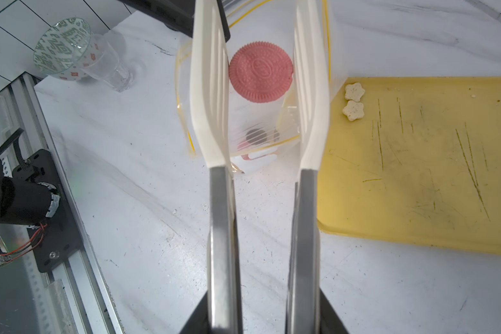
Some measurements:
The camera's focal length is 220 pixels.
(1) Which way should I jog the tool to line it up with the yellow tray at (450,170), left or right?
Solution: Right
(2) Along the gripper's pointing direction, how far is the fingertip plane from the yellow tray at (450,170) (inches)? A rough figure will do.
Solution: 8 in
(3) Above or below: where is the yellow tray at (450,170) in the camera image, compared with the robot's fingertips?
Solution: Above
